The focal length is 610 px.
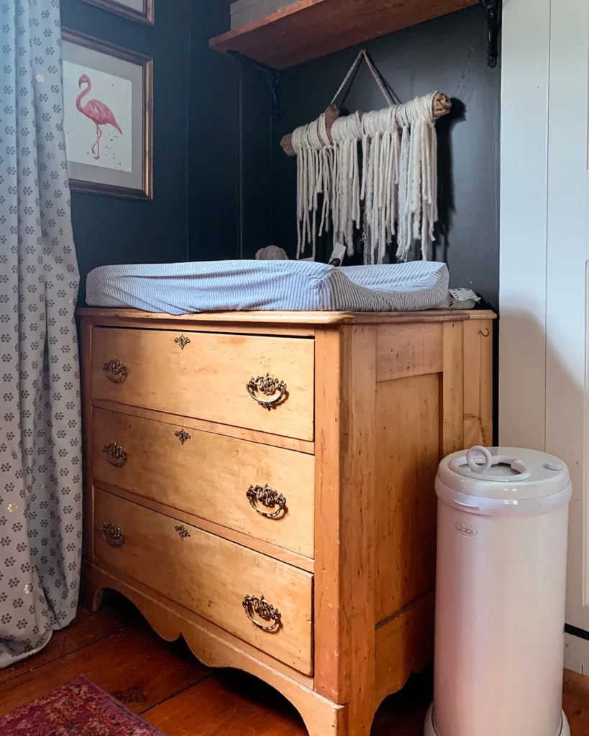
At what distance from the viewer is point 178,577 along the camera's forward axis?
1.43 metres

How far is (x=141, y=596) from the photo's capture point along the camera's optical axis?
1545mm

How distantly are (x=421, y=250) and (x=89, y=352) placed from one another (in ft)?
3.07

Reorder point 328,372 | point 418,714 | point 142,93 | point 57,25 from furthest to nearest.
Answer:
point 142,93
point 57,25
point 418,714
point 328,372

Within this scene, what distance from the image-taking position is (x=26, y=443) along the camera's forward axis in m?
1.57

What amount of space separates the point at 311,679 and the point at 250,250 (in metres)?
1.37

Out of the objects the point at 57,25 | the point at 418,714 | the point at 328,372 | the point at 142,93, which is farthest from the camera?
the point at 142,93

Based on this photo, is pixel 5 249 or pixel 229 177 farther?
pixel 229 177

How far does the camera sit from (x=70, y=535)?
1.65 m

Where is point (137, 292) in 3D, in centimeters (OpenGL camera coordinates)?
(-37, 18, -146)

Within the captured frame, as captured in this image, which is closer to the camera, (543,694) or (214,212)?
(543,694)

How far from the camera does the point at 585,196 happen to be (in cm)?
133

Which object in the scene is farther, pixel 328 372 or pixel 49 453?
pixel 49 453

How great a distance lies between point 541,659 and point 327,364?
2.12ft

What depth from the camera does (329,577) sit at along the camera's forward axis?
1.09m

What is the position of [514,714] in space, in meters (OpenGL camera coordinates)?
(0.39, -0.61, -1.07)

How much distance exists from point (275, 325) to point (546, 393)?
2.24 ft

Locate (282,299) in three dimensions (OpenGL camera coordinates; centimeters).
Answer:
(-2, 13, -113)

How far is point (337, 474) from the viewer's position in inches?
41.9

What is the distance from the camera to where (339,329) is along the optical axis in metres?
1.04

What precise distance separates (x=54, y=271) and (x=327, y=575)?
3.48 ft

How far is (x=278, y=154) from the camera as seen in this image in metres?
2.05

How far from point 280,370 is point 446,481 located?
37 centimetres
